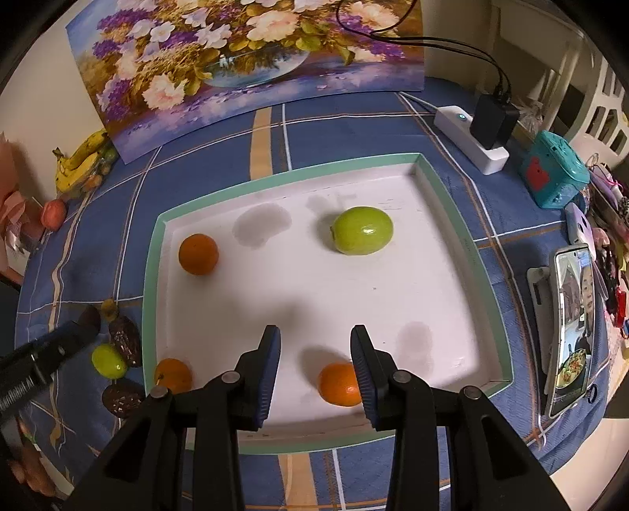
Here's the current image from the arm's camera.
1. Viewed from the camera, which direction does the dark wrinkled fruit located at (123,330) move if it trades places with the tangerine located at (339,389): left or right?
Right.
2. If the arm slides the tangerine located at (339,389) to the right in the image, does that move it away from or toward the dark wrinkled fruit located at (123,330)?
Away from.
